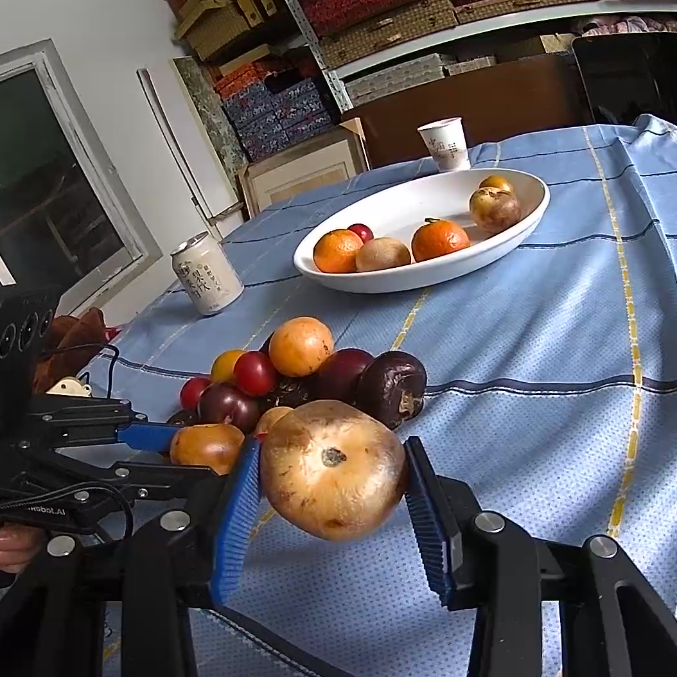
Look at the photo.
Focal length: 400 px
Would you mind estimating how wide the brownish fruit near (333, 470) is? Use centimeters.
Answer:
Roughly 4 cm.
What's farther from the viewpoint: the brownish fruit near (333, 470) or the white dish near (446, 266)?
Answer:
The white dish.
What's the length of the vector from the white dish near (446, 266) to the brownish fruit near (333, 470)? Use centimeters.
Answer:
Roughly 20 cm.
